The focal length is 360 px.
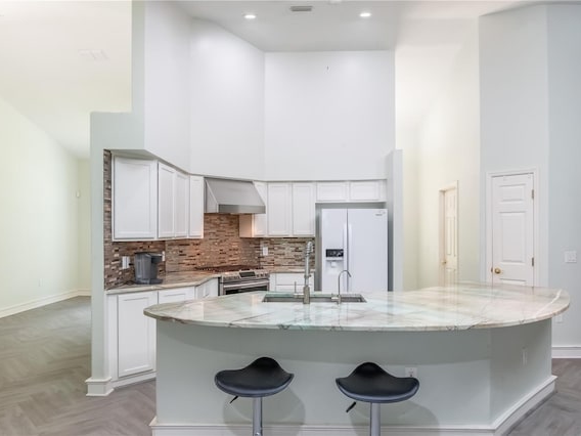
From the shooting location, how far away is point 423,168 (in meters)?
7.42

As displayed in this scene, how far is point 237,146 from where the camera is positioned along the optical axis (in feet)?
16.8

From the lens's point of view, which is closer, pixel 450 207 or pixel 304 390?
pixel 304 390

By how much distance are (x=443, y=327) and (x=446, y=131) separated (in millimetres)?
4771

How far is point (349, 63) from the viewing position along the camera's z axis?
17.8ft

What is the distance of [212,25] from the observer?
4.79 m

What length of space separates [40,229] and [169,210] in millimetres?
4572

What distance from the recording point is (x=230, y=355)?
246cm

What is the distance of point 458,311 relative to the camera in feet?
7.48

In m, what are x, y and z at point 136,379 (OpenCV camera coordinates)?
(-1.48, 1.55, 3.50)

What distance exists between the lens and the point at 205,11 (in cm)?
448

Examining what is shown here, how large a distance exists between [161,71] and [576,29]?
4709mm

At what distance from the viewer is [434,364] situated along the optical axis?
2399mm

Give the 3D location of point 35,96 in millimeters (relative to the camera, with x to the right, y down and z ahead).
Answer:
(-4228, -2010, 6039)

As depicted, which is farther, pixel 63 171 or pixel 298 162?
pixel 63 171

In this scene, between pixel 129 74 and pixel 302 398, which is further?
pixel 129 74

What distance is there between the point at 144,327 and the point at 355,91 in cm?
423

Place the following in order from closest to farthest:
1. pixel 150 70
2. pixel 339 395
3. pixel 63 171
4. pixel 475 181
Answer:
pixel 339 395 → pixel 150 70 → pixel 475 181 → pixel 63 171

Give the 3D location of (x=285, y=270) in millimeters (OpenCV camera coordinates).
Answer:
(-64, 741, 5137)

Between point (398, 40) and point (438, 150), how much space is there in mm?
2160

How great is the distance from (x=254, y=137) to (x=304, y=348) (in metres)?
3.60

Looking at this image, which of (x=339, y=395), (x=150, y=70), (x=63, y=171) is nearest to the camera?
(x=339, y=395)

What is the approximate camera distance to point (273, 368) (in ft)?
7.06
